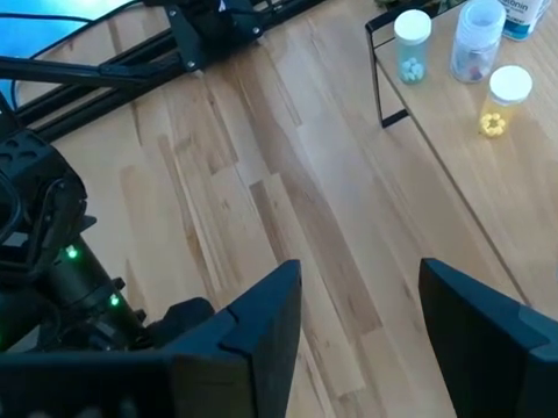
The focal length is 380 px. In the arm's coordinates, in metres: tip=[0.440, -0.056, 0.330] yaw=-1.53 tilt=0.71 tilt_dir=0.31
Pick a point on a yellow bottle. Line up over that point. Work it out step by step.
Yellow bottle: at (510, 83)
Spot straight below the gripper: (406, 318)
Offset right in the picture ≈ 0.084 m
Offset up in the picture ≈ 0.142 m
Picture right, in the arm's axes = (cos(yaw), sin(yaw)) = (cos(-1.53), sin(-1.53)) = (0.041, -0.999)
Picture up, in the arm's axes = (-sin(yaw), cos(yaw)) = (0.999, 0.041)
Move = offset right × picture right + offset up × picture up = 0.084 × (0.041, -0.999) + 0.142 × (0.999, 0.041) = (0.145, -0.078) m
Goal = tip + move = (0.440, -0.056) + (0.145, -0.078) = (0.585, -0.134) m
Distance to move = √(0.145² + (-0.078)²) = 0.165 m
Already lined up (within 0.02 m)? 0.165 ≥ 0.02, so no
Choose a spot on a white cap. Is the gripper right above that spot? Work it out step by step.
White cap: at (414, 21)
Spot straight below the gripper: (406, 318)
Offset right in the picture ≈ 0.025 m
Offset up in the picture ≈ 0.201 m
Picture right, in the arm's axes = (cos(yaw), sin(yaw)) = (cos(-1.53), sin(-1.53)) = (0.041, -0.999)
Picture up, in the arm's axes = (-sin(yaw), cos(yaw)) = (0.999, 0.041)
Move = offset right × picture right + offset up × picture up = 0.025 × (0.041, -0.999) + 0.201 × (0.999, 0.041) = (0.202, -0.017) m
Goal = tip + move = (0.440, -0.056) + (0.202, -0.017) = (0.642, -0.073) m
Distance to move = √(0.202² + (-0.017)²) = 0.203 m
Lined up (within 0.02 m)? 0.203 ≥ 0.02, so no
